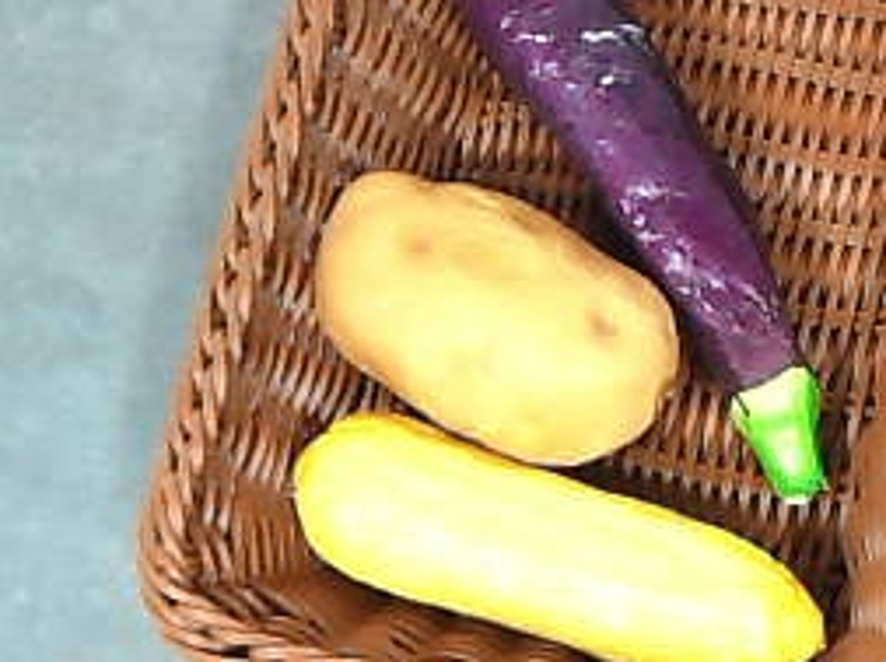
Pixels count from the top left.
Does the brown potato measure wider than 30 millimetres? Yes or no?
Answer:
Yes.
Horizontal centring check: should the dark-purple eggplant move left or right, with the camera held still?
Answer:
Left.
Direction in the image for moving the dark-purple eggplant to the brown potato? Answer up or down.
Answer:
Down.
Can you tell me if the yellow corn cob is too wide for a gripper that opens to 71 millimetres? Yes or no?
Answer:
No.
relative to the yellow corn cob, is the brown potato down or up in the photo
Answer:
Up.
